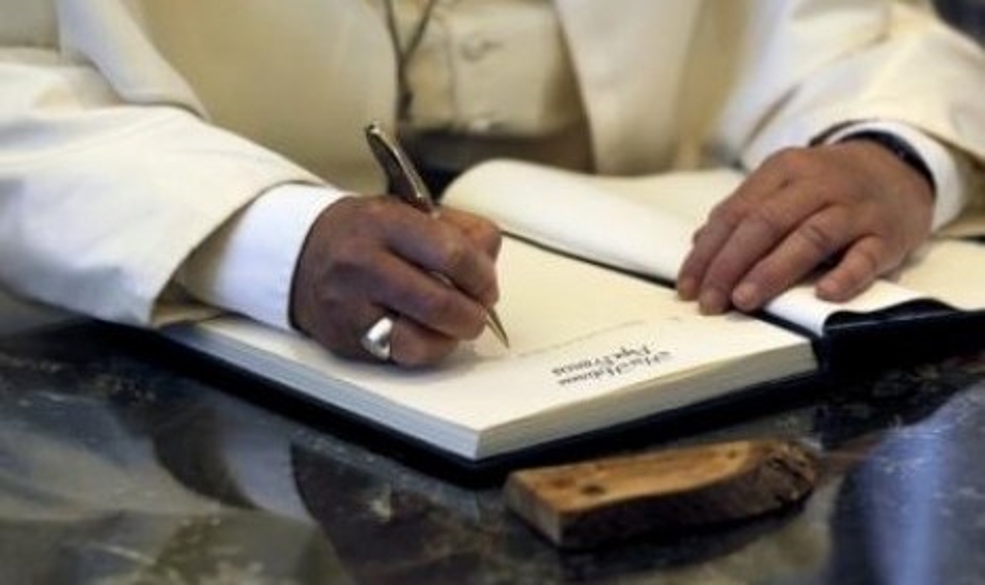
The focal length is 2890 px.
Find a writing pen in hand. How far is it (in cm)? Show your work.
Location: (414, 193)
Endpoints: (371, 123), (507, 346)
Apparent size = √((507 − 371)² + (346 − 123)²) = 261 px
True size ≈ 13.3 cm
Depth = focal length × true size / apparent size = 2890 × 13.3 / 261 = 147.3 cm
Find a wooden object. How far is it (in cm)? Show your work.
Location: (659, 490)
Endpoints: (513, 509), (816, 471)
Apparent size = √((816 − 513)² + (509 − 471)²) = 305 px
True size ≈ 13.8 cm
Depth = focal length × true size / apparent size = 2890 × 13.8 / 305 = 130.8 cm
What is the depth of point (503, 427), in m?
1.37
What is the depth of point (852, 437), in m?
1.44
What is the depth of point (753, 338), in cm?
148.6
